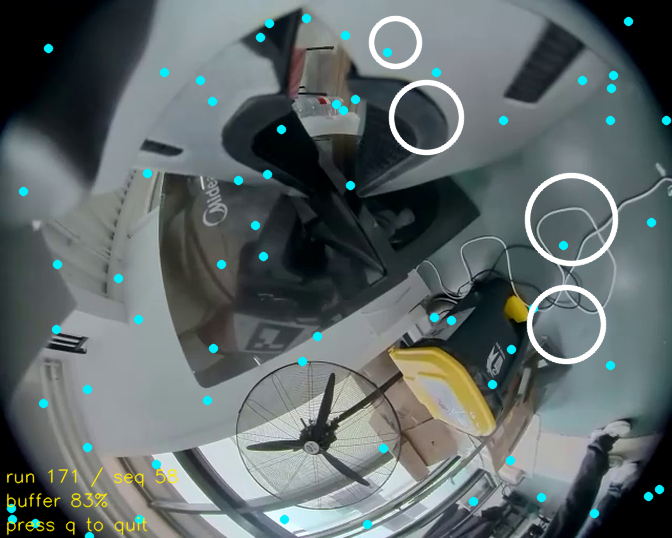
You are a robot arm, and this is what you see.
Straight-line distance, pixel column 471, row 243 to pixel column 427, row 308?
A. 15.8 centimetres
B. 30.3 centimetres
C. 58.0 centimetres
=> C
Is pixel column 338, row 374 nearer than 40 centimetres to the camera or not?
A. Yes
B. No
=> B
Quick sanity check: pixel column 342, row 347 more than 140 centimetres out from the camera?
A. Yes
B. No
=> B
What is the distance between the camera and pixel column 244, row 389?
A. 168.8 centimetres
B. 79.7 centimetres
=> B
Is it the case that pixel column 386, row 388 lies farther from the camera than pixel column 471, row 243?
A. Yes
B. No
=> A
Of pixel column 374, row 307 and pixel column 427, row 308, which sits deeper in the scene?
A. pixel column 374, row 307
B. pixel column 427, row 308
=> B
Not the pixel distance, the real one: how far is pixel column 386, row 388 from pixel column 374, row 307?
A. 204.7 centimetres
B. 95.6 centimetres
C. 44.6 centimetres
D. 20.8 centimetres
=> C
